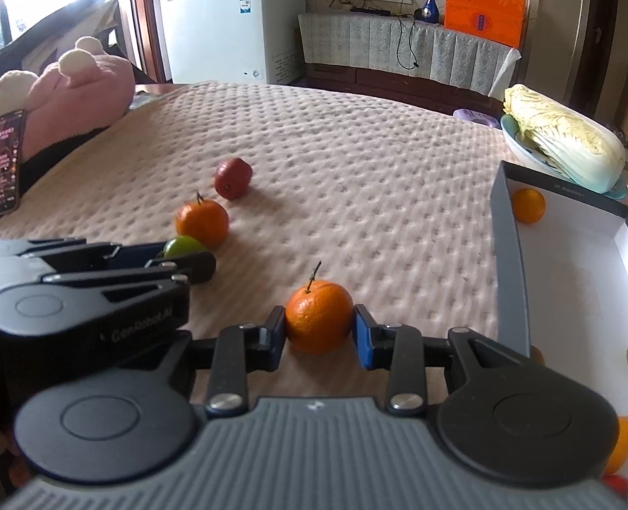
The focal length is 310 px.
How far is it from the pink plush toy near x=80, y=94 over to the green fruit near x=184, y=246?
Straight line: 0.366 m.
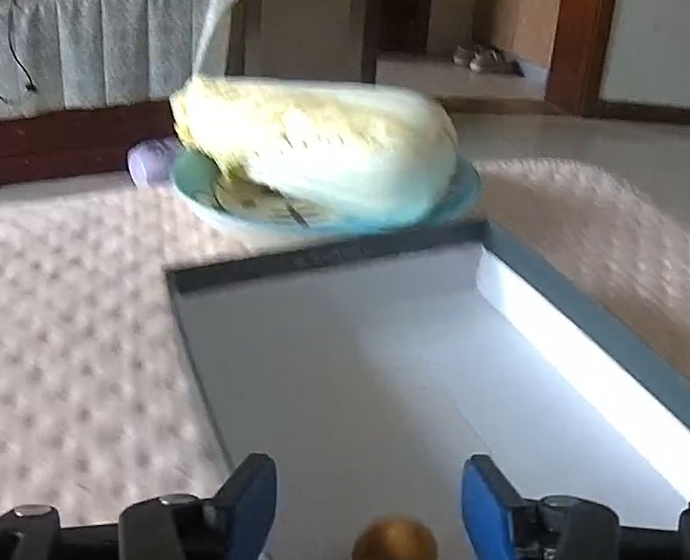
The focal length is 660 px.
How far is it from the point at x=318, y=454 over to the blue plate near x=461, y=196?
Straight line: 0.220 m.
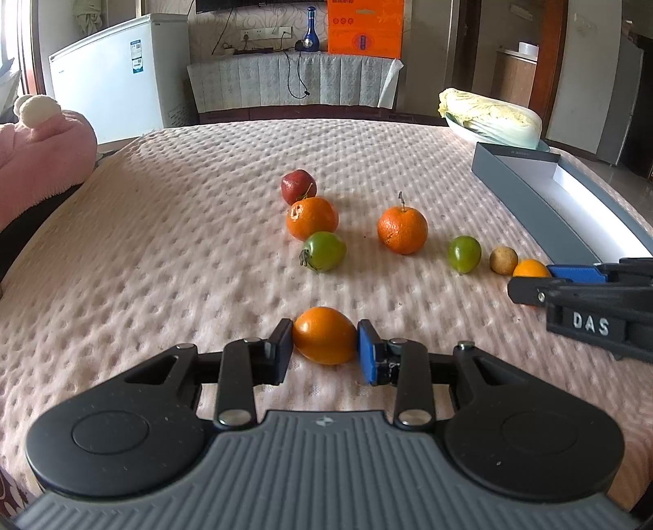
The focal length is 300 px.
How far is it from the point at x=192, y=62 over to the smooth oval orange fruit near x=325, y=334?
Straight line: 2.274 m.
